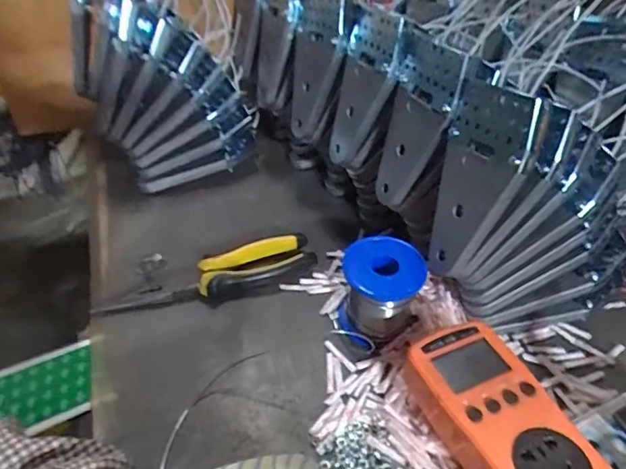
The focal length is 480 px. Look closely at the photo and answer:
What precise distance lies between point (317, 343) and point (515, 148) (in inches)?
8.02

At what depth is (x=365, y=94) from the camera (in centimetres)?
38.8

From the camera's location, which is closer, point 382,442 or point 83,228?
point 382,442

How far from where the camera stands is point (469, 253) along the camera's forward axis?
12.97 inches

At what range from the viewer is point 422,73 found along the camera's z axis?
35.0 centimetres

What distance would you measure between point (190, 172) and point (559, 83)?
14.56 inches

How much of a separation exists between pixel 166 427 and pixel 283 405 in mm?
81

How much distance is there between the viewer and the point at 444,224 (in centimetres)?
33.8

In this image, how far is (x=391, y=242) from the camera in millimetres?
380

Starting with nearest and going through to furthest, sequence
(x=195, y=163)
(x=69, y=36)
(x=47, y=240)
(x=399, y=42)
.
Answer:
(x=399, y=42) < (x=195, y=163) < (x=69, y=36) < (x=47, y=240)

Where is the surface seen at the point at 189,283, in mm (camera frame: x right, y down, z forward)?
(-106, 42, 410)

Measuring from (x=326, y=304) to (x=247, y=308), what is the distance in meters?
0.066

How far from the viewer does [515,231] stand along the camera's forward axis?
327mm

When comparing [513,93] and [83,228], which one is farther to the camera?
[83,228]

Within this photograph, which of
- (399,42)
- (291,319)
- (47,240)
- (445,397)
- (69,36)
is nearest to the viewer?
(445,397)

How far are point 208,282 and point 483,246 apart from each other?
0.221m

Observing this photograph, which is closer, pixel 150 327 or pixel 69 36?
pixel 150 327

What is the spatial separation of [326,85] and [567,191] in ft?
0.725

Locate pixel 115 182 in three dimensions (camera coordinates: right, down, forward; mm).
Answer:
(-220, -58, 534)

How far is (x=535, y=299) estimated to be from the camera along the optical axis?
0.376m

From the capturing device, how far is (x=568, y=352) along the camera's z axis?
385mm

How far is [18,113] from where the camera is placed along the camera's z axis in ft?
1.955

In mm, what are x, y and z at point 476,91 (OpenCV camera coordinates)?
(105, -92, 307)
